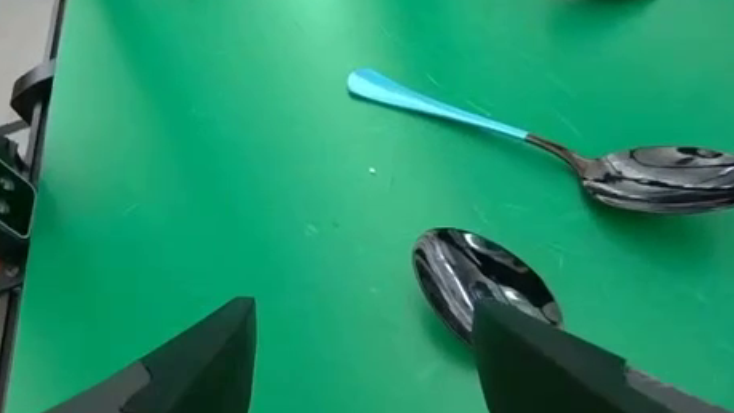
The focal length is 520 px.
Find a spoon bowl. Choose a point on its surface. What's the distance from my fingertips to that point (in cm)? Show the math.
Where the fingertips would meet: pixel (367, 314), depth ≈ 10.9 cm
Spoon bowl: pixel (483, 277), depth ≈ 18.9 cm
Forward = object depth − fingertip depth = 18.9 − 10.9 = 8.0 cm
Right of the fingertips ≈ 5.0 cm
Down from the fingertips ≈ 0.0 cm
Distance = √(forward² + right² + down²) = √(8.0² + 5.0² + 0.0²) = 9.4 cm
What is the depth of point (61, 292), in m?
0.266
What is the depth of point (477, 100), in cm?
27.5
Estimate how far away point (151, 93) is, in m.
0.349
